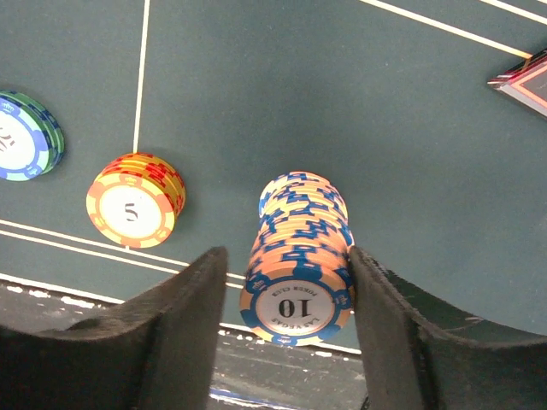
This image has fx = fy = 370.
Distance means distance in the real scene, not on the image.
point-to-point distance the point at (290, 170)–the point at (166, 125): 6.0 cm.
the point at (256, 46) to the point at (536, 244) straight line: 17.6 cm.
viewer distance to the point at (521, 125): 16.0 cm.
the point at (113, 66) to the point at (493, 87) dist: 15.9 cm.
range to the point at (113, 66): 15.8 cm.
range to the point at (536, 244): 19.2 cm.
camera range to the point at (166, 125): 17.0 cm.
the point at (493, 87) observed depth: 15.0 cm.
